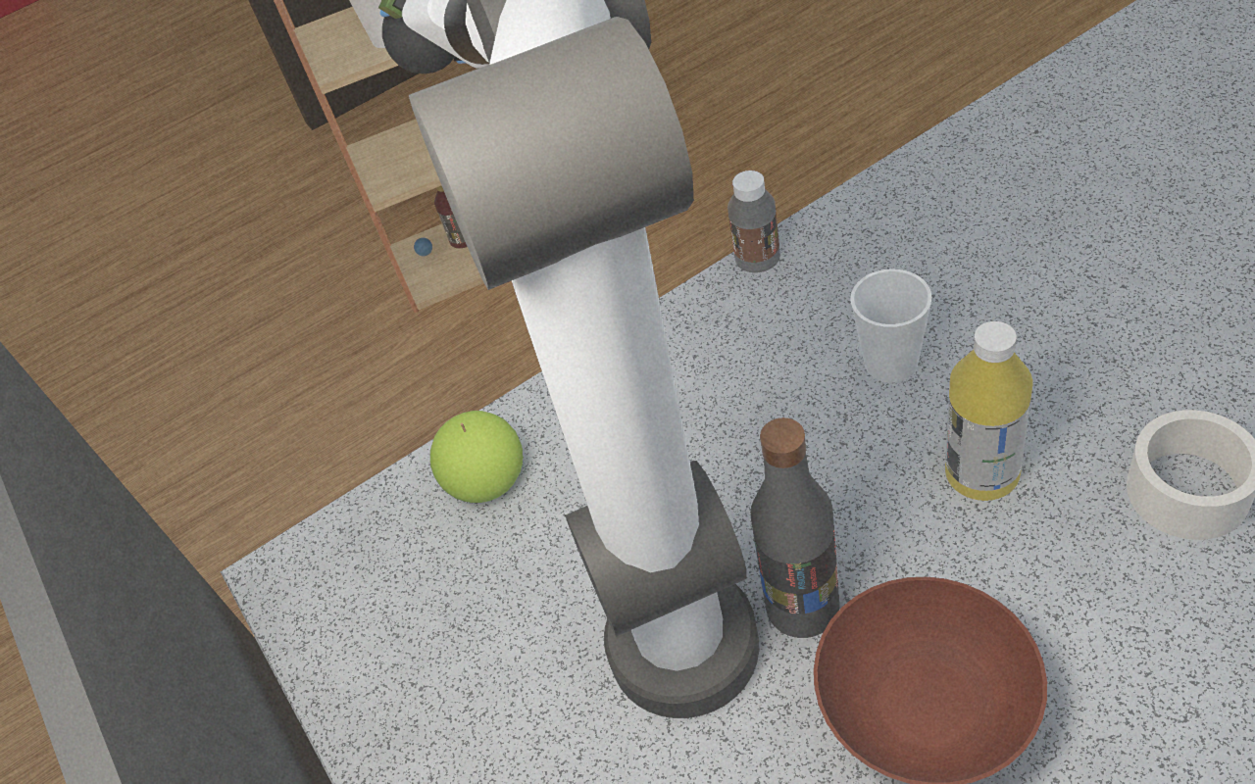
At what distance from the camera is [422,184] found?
229.4cm

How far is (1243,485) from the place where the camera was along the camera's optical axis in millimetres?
928

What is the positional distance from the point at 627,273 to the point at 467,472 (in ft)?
1.659

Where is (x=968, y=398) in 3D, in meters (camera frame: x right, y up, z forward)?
(0.263, -0.005, 0.928)

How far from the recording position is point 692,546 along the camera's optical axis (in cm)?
81.2

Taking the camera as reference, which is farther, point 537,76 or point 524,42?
point 524,42

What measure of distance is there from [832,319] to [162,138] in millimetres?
2413

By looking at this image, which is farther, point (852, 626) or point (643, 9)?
point (852, 626)

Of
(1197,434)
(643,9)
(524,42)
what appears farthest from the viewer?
(1197,434)

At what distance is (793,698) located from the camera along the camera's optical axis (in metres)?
0.932

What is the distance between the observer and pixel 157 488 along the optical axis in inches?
91.04

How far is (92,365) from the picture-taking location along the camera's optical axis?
8.419ft

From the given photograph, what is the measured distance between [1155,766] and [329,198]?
232.2 centimetres

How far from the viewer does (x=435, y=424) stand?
2.294m

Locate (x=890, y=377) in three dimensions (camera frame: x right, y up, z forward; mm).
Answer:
(242, 13, 1103)

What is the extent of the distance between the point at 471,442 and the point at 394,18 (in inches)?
14.12

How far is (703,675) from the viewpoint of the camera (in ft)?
3.015
